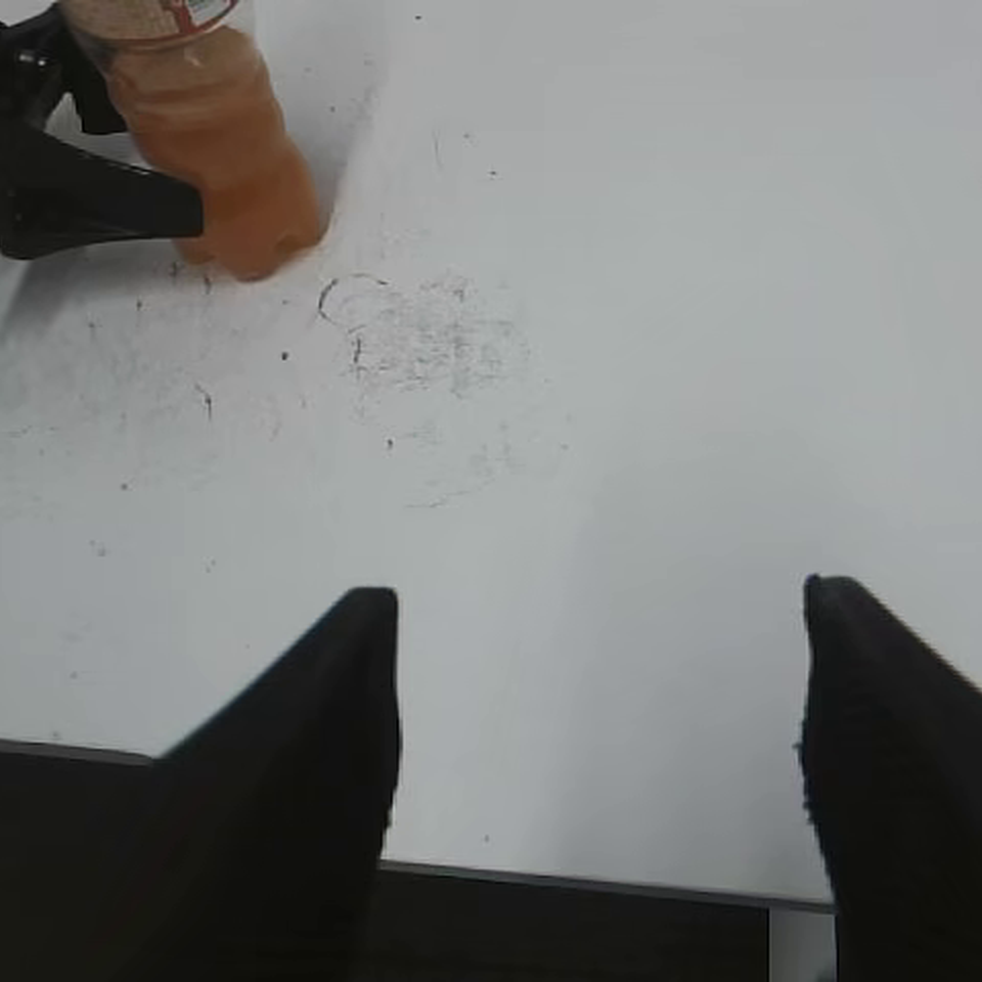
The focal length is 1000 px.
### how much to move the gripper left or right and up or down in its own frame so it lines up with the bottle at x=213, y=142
Left by 13.1 cm and up by 2.6 cm.

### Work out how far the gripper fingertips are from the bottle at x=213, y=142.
About 30.1 cm.

